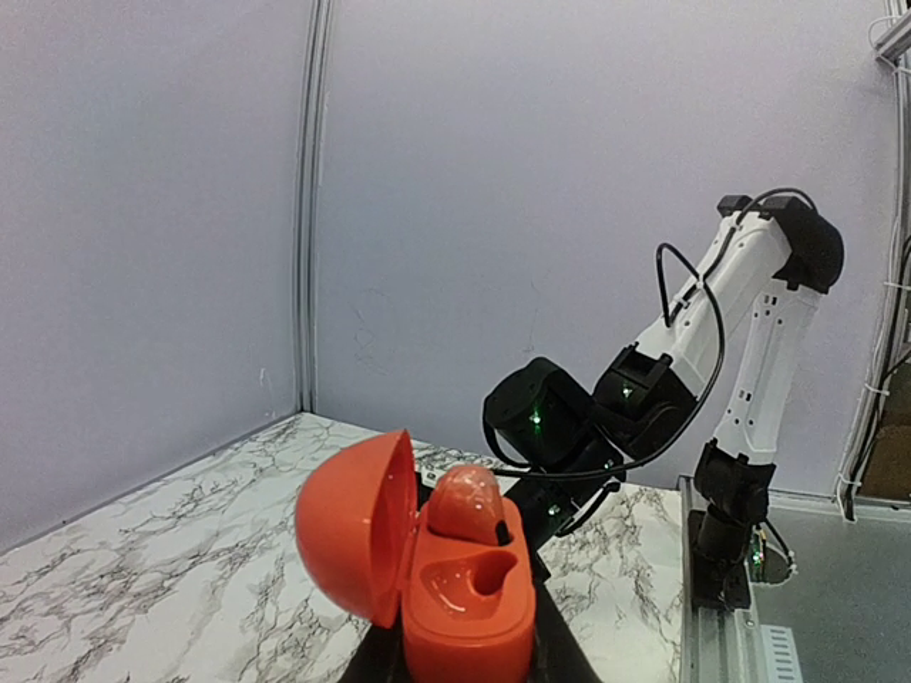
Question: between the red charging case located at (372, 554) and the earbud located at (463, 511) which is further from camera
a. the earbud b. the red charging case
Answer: a

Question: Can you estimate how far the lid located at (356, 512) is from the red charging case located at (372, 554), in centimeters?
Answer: 0.7 cm

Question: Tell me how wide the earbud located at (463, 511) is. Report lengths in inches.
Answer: 0.5 in

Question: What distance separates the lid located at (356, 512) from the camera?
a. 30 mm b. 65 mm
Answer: b

